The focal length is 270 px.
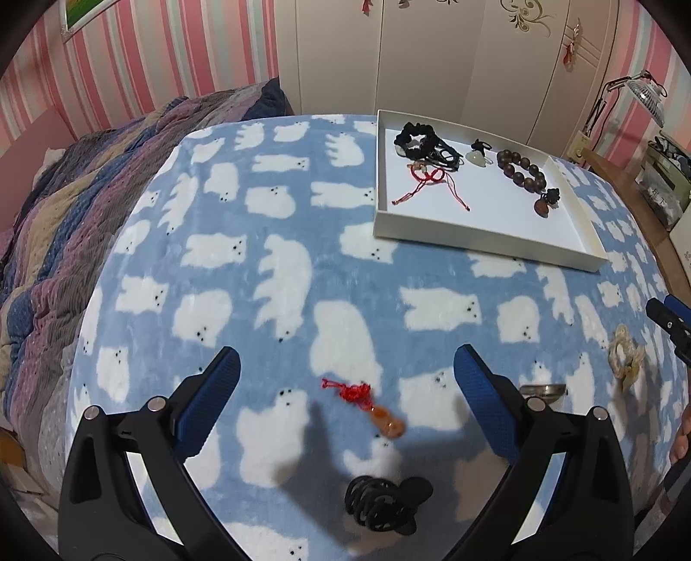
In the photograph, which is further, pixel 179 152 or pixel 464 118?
pixel 464 118

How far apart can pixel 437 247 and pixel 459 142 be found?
0.244 m

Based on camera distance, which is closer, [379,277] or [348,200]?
[379,277]

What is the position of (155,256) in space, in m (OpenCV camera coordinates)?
(-0.206, -0.021, 0.237)

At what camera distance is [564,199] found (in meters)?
0.317

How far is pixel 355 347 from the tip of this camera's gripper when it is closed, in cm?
7.4

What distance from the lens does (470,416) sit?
0.172 metres

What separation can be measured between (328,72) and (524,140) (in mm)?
990

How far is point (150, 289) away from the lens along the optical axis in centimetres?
21.5

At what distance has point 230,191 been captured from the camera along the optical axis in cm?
28.6

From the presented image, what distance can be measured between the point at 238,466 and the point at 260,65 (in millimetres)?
1804

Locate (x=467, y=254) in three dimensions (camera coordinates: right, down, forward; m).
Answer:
(0.125, -0.022, 0.254)

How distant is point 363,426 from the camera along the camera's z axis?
169 mm

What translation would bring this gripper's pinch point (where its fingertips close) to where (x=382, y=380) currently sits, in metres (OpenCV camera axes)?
(0.028, 0.044, 0.058)

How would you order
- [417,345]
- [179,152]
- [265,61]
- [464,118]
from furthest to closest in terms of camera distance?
[265,61] → [464,118] → [179,152] → [417,345]

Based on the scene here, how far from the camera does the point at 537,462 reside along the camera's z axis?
1.62 inches

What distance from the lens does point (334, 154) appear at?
1.079 ft

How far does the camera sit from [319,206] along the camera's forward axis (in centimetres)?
27.6

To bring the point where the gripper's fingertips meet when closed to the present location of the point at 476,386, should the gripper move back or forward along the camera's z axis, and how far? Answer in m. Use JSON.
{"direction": "back", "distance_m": 0.042}

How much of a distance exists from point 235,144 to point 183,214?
0.148 metres

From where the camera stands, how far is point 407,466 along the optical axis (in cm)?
15.3

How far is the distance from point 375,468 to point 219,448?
11.4cm

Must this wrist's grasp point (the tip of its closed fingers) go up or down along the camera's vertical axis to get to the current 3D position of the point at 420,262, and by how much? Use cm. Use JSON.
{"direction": "up", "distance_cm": 4.8}

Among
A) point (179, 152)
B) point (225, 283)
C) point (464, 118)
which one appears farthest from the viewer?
point (464, 118)

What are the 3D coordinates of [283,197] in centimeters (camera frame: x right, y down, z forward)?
(-6.9, -8.7, 28.1)

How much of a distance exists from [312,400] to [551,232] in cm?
35.7

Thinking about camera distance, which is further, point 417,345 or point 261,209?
point 261,209
